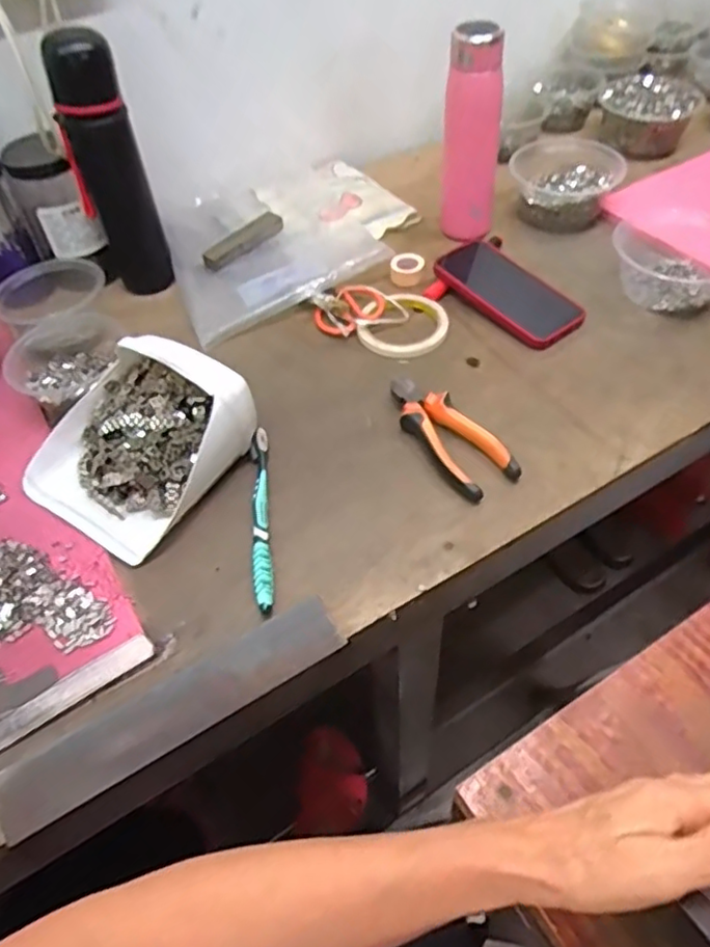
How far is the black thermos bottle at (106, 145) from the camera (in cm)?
71.2
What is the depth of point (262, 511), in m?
0.555
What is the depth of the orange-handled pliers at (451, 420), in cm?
60.9
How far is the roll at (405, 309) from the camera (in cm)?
72.0
